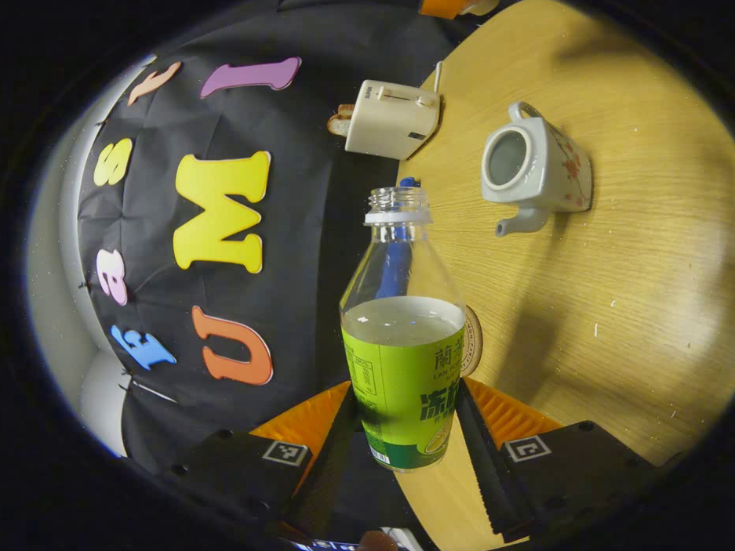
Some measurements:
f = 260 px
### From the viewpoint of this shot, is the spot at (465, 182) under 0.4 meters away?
yep

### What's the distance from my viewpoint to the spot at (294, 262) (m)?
Looks like 0.628 meters.

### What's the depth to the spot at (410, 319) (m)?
The spot at (410, 319) sits about 0.095 meters away.

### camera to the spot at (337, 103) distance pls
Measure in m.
It's 0.513 meters away.

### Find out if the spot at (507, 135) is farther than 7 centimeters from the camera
yep

